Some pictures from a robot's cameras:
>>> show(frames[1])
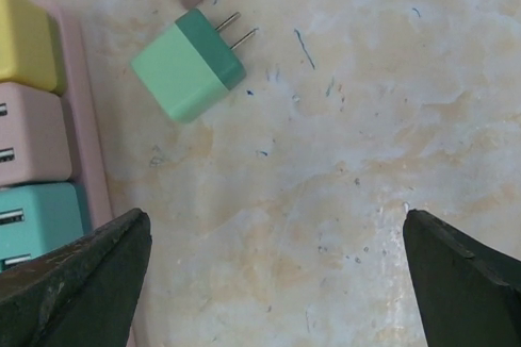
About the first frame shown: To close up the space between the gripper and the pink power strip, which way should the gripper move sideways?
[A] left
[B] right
A
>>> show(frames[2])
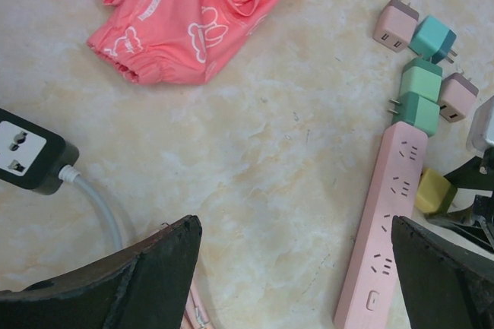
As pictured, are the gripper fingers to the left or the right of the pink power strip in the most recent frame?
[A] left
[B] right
A
